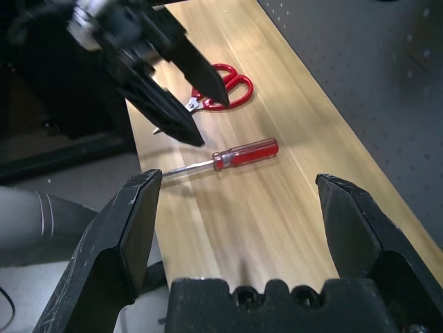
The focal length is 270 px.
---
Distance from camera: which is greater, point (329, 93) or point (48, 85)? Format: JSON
{"value": "point (48, 85)"}
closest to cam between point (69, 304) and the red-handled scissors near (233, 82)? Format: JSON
{"value": "point (69, 304)"}
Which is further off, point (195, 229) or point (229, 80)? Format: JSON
{"value": "point (229, 80)"}
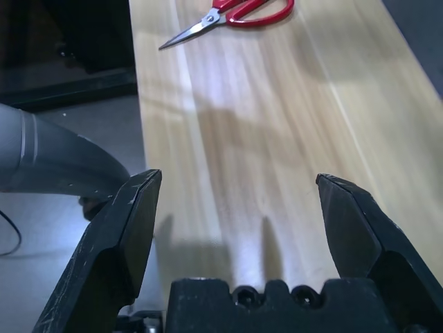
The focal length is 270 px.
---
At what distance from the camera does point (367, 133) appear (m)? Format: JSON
{"value_m": 0.251}
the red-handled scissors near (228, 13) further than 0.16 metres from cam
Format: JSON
{"value": true}
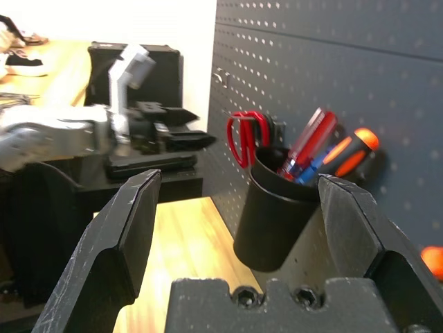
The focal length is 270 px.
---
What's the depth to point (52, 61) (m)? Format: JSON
{"value_m": 1.484}
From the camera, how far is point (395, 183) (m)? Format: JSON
{"value_m": 0.235}
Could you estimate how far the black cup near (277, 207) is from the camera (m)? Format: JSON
{"value_m": 0.245}
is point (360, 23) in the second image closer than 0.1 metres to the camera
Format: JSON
{"value": false}
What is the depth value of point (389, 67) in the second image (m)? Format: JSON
{"value_m": 0.278}
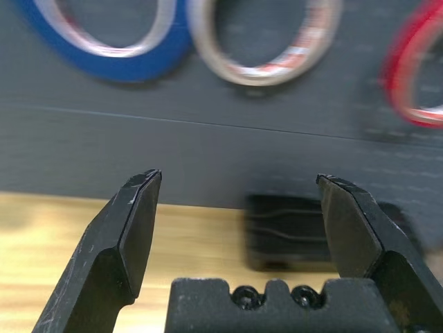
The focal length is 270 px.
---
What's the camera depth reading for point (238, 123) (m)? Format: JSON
{"value_m": 0.255}
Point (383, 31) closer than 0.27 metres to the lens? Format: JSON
{"value": true}
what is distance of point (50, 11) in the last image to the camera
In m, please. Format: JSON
{"value_m": 0.179}
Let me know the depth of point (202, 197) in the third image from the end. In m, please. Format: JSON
{"value_m": 0.231}
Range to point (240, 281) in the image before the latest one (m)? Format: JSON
{"value_m": 0.513}
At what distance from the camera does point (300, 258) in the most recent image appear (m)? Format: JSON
{"value_m": 0.273}
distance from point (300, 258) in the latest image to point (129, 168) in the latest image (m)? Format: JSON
{"value_m": 0.200}
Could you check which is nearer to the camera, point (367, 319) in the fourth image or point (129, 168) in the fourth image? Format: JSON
{"value": "point (367, 319) in the fourth image"}
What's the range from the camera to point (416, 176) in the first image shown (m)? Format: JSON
{"value_m": 0.299}
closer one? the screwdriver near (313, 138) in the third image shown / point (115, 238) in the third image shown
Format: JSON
{"value": "point (115, 238) in the third image shown"}
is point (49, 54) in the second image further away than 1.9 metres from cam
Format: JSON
{"value": false}
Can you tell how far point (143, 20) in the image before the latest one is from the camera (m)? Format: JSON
{"value_m": 1.752}
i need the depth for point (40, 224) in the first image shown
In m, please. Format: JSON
{"value_m": 0.342}
